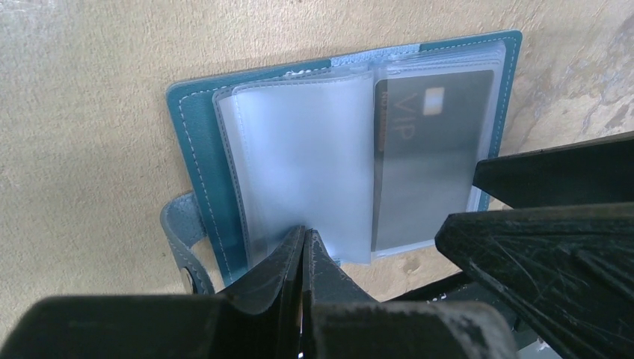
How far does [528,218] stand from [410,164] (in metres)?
0.065

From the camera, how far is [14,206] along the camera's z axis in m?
0.103

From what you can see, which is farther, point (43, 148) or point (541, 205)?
point (541, 205)

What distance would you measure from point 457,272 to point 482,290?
0.036 metres

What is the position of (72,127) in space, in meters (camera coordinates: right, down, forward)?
(-0.079, -0.017, 0.100)

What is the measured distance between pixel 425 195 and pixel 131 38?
0.440 feet

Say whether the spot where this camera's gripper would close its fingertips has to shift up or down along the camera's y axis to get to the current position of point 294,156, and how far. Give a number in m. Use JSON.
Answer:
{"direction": "up", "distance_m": 0.034}

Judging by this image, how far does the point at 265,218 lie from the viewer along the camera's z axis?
13.6 centimetres

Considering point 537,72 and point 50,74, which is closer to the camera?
point 50,74

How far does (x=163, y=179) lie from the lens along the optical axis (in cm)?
11.8

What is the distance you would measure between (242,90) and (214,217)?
0.051 meters

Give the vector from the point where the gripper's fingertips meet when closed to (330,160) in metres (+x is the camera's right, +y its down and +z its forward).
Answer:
(0.011, -0.033, -0.015)

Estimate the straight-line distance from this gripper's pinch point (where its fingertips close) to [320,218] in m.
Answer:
0.011

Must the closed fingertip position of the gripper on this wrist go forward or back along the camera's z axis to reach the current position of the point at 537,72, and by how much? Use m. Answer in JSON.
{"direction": "forward", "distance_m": 0.026}

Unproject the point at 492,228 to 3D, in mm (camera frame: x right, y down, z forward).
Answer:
(49, 13, 91)

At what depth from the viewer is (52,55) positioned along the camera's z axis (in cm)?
9.1

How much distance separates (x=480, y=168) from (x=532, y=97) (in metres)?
0.063

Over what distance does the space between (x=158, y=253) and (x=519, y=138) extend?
0.204 m

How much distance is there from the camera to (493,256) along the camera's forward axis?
9.3 centimetres

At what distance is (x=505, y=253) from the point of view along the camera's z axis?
9.1 cm

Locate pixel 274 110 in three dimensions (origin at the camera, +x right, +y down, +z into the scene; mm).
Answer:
(-17, -26, 116)

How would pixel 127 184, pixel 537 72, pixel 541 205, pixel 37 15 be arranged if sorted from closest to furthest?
pixel 37 15 → pixel 127 184 → pixel 541 205 → pixel 537 72

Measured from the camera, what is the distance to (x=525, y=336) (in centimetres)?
31.2

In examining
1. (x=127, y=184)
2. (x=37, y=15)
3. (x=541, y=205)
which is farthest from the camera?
(x=541, y=205)

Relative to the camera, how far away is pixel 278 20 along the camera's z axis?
111 mm

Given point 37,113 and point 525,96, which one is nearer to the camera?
point 37,113

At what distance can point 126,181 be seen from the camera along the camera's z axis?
114 mm
